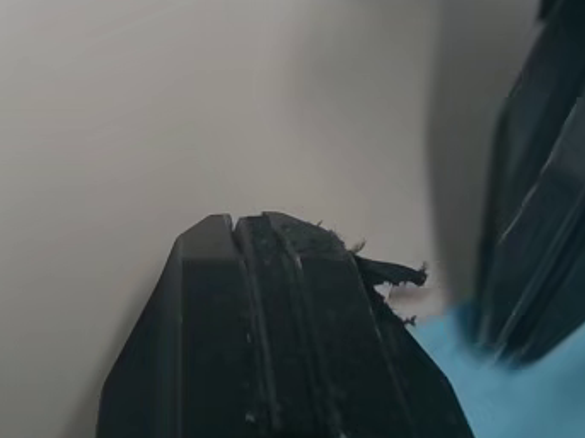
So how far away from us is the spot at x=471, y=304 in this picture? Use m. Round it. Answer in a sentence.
Looking through the camera, the spot at x=471, y=304 is about 0.11 m away.
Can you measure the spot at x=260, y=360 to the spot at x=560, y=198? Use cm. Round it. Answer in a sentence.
The distance separating the spot at x=260, y=360 and the spot at x=560, y=198 is roughly 6 cm.
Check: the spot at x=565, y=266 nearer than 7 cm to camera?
no
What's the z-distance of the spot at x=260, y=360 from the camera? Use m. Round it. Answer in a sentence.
From the viewpoint of this photo, the spot at x=260, y=360 is 0.06 m away.
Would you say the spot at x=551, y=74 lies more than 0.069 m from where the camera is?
yes
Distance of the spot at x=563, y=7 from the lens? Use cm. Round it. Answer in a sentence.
The distance between the lens and the spot at x=563, y=7 is 10 cm.
